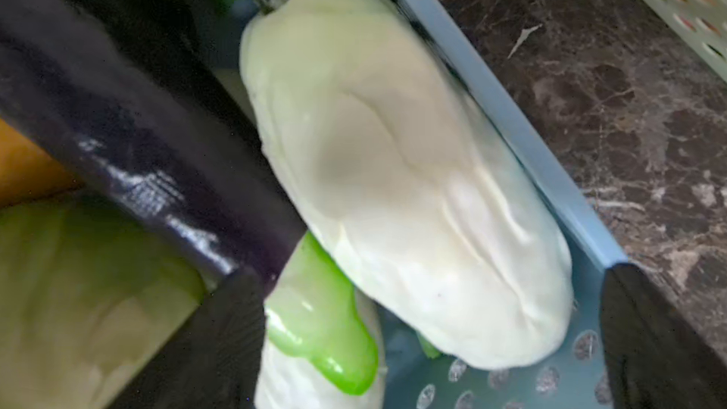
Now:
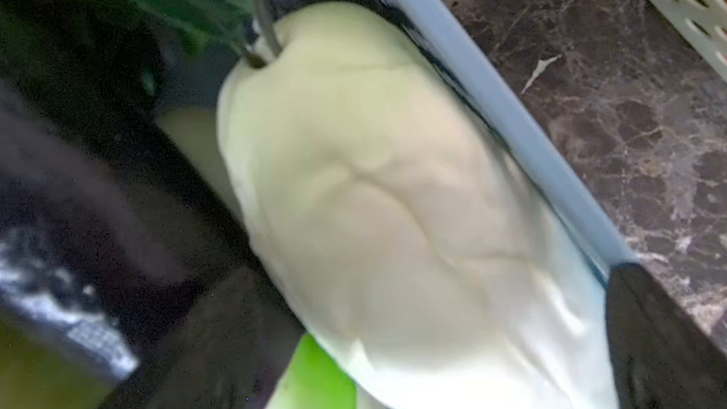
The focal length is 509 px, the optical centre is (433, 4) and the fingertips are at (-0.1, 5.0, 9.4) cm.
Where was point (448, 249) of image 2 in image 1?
[411, 151]
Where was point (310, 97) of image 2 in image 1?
[306, 30]
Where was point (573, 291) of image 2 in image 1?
[520, 207]
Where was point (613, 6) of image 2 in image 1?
out of view
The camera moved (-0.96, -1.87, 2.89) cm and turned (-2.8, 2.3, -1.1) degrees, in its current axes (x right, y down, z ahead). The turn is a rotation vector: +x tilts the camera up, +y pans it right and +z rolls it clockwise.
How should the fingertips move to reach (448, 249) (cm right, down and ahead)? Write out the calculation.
Same point in image 1: (411, 151)
Lens distortion: small
With the camera's turn undone = (411, 151) rotated by (2.8, -2.3, 1.1) degrees = (388, 124)
Parallax in y = 124 - 249 = -125 px
Pixels from centre = 124 - 4 = 120 px
Depth = (focal length × move down - pixels from centre × move ahead) / parallax = (509 × (-1.87) - 120 × 2.89) / (-125) = (-951.83 - 346.8) / (-125) = -1298.63 / (-125) = 10.4 cm
Right of the camera ≈ 0.3 cm
Down from the camera ≈ 4.7 cm
From the fingertips = (right, down, depth) - fingertips = (0.3, 4.7, 10.4) - (-0.1, 5.0, 9.4) = (0.4, -0.3, 1.0) cm
If I closed now, would that point be between the fingertips? maybe
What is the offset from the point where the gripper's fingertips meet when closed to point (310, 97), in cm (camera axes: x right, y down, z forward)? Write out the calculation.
Same point in image 1: (306, 30)
Lens distortion: small
With the camera's turn undone = (306, 30) rotated by (2.8, -2.3, 1.1) degrees = (284, 3)
Parallax in y = 3 - 97 = -94 px
Pixels from centre = 3 - 4 = -1 px
Depth = (focal length × move down - pixels from centre × move ahead) / parallax = (509 × (-1.87) - (-1) × 2.89) / (-94) = (-951.83 - (-2.89)) / (-94) = -948.94 / (-94) = 10.1 cm
Right of the camera ≈ -2.4 cm
Down from the camera ≈ 1.7 cm
From the fingertips = (right, down, depth) - fingertips = (-2.4, 1.7, 10.1) - (-0.1, 5.0, 9.4) = (-2.3, -3.3, 0.7) cm
If I closed now, would that point be between the fingertips? no
